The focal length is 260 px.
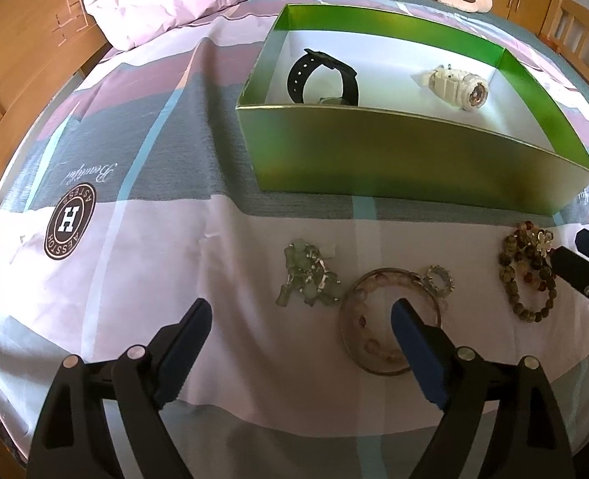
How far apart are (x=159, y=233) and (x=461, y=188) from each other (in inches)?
8.17

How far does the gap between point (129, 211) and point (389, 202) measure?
195 mm

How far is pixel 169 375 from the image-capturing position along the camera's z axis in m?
0.069

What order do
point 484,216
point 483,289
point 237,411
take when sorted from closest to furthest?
point 237,411, point 483,289, point 484,216

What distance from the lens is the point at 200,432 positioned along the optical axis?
0.105 meters

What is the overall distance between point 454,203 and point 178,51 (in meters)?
0.426

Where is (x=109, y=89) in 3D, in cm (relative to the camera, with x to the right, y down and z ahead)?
(-28.6, -22.4, 26.4)

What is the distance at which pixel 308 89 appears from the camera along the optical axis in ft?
0.709

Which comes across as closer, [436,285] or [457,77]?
[436,285]

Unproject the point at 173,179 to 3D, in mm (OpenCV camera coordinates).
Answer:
(-95, -46, 181)

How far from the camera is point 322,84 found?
220 millimetres

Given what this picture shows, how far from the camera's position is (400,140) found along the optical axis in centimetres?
11.4

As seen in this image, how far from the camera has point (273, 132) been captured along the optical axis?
0.120 meters

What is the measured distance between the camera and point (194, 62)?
24.5cm

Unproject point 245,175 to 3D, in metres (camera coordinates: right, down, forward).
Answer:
(-0.035, -0.046, 0.177)

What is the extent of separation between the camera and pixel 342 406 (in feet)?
0.378

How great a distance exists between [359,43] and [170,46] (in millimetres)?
319

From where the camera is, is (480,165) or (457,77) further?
(457,77)

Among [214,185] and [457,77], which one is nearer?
[214,185]

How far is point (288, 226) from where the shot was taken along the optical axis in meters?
0.160

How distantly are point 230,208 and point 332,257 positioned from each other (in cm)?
6.9

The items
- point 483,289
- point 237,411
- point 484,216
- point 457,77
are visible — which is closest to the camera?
point 237,411
